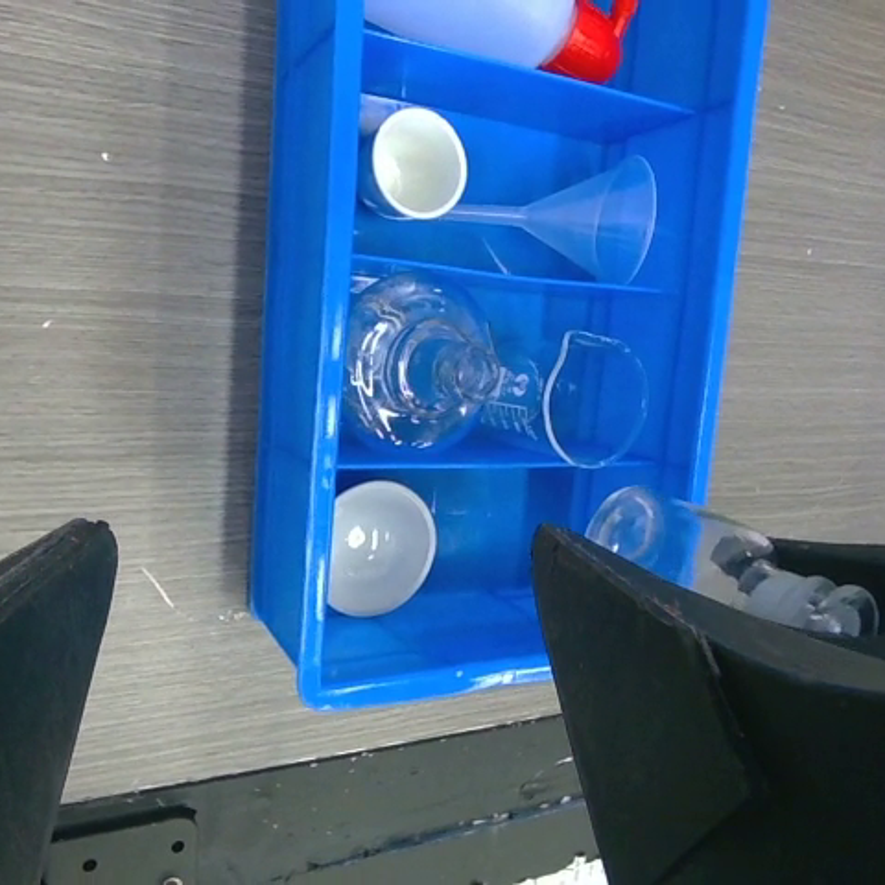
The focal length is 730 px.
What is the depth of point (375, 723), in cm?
38.7
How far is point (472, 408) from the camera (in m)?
0.311
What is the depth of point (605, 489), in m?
0.385
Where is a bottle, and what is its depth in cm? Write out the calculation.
Location: (423, 369)
Opposite edges: (423, 275), (423, 448)
Size in pixels = 448 - 275 = 173 px
True size: about 7.3 cm
Distance from the camera = focal length * true size / size in pixels = 730 * 7.3 / 173 = 30.8 cm
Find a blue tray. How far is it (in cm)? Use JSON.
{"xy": [539, 129], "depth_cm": 36.5}
